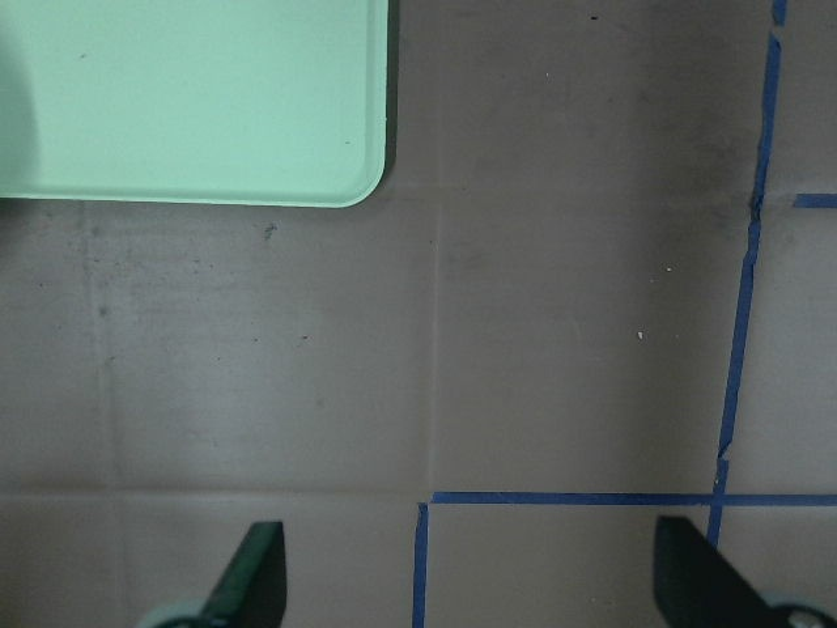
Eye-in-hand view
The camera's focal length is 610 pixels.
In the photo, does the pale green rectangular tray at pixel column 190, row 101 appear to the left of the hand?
Yes.
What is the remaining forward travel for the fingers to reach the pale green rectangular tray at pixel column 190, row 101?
27.2 cm.
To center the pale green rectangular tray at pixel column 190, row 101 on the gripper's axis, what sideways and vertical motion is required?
17.2 cm left, then 17.7 cm up.
